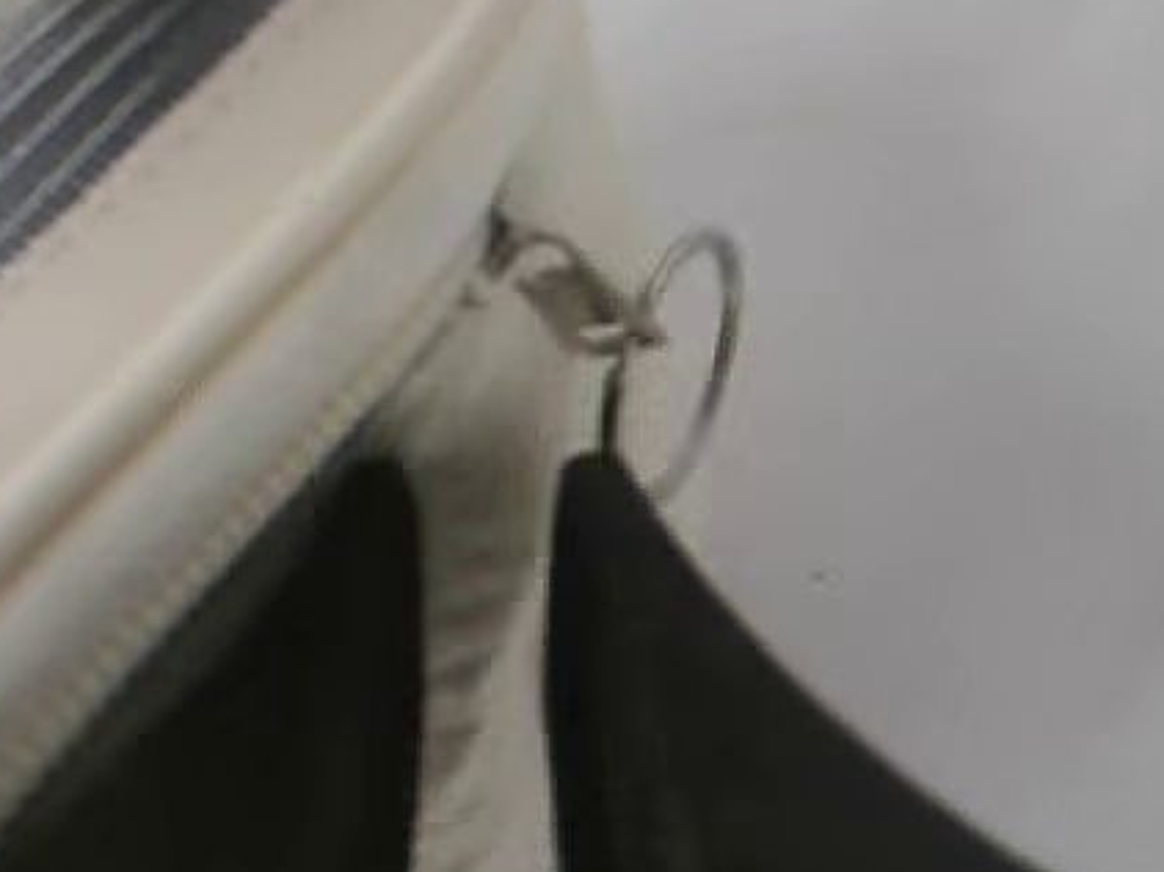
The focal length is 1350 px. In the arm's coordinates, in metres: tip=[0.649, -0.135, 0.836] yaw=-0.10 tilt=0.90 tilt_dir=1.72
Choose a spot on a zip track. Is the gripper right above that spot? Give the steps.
Zip track: at (136, 600)
Going straight down, the gripper lands at: (593, 656)
Gap right in the picture ~ -0.012 m
Gap up in the picture ~ -0.009 m (measured parallel to the ground, though from here the point appears above the landing spot)
Picture right, in the arm's axes = (cos(yaw), sin(yaw)) = (cos(-0.10), sin(-0.10)) = (0.995, -0.100)
Picture up, in the arm's axes = (-sin(yaw), cos(yaw)) = (0.100, 0.995)
Move = gap right * picture right + gap up * picture up = -0.012 * (0.995, -0.100) + (-0.009) * (0.100, 0.995) = (-0.013, -0.008) m
New position = tip + move = (0.649, -0.135) + (-0.013, -0.008) = (0.636, -0.143) m
Length of the move = sqrt((-0.013)**2 + (-0.008)**2) = 0.015 m
Lined up (within 0.02 m)? 0.015 < 0.02, so yes
